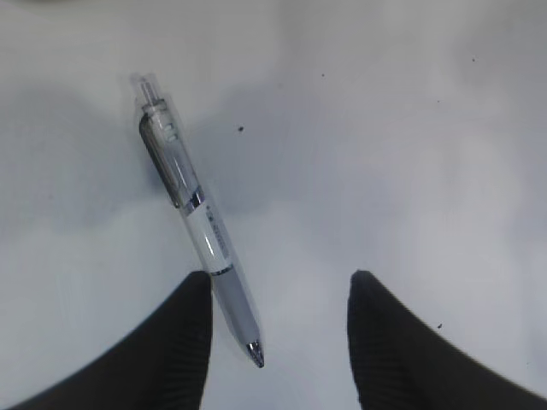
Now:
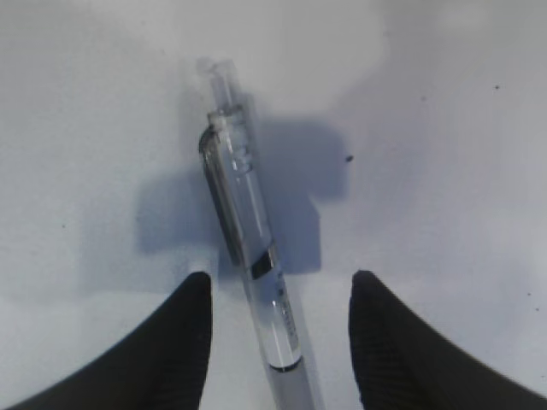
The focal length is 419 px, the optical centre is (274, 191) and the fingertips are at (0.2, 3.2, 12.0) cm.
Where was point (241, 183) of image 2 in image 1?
[171, 147]
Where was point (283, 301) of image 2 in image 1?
[213, 224]
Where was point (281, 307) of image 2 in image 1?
[212, 228]
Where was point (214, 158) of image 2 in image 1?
[150, 134]
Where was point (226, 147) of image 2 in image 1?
[157, 125]
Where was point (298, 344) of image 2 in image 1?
[229, 254]
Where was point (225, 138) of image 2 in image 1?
[156, 120]
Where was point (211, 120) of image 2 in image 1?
[145, 110]
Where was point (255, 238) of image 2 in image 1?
[187, 186]
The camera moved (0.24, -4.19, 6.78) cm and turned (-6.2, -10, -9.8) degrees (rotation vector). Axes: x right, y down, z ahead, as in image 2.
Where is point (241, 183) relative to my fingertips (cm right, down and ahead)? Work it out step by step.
Same point in image 1: (171, 147)
Lens distortion: small
Without the rotation = (171, 147) rotated by (6.2, 10, 9.8) degrees = (257, 92)
Disparity in y = 92 - 183 = -91 px
Pixels from centre = 92 - 191 = -99 px
Depth = (focal length × move down - pixels from centre × move ahead) / disparity = (419 × (-4.19) - (-99) × 6.78) / (-91) = (-1755.61 - (-671.22)) / (-91) = -1084.39 / (-91) = 11.9 cm
Right of the camera = (x - centre x) × depth / focal length = (241 - 274) × 11.9 / 419 = -0.9 cm
Down from the camera = (y - centre y) × depth / focal length = (183 - 191) × 11.9 / 419 = -0.2 cm
Offset = (right, down, depth) - fingertips = (-0.9, -0.2, 11.9) - (0.2, 3.2, 12.0) = (-1.1, -3.4, -0.1) cm
If I closed now, would that point be between the fingertips? no
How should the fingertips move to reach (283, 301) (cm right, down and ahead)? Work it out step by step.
Same point in image 1: (213, 224)
Lens distortion: small
Without the rotation = (213, 224) rotated by (6.2, 10, 9.8) degrees = (286, 174)
Disparity in y = 174 - 301 = -127 px
Pixels from centre = 174 - 191 = -17 px
Depth = (focal length × move down - pixels from centre × move ahead) / disparity = (419 × (-4.19) - (-17) × 6.78) / (-127) = (-1755.61 - (-115.26)) / (-127) = -1640.35 / (-127) = 12.9 cm
Right of the camera = (x - centre x) × depth / focal length = (283 - 274) × 12.9 / 419 = 0.3 cm
Down from the camera = (y - centre y) × depth / focal length = (301 - 191) × 12.9 / 419 = 3.4 cm
Offset = (right, down, depth) - fingertips = (0.3, 3.4, 12.9) - (0.2, 3.2, 12.0) = (0.1, 0.2, 0.9) cm
If I closed now, would that point be between the fingertips? maybe
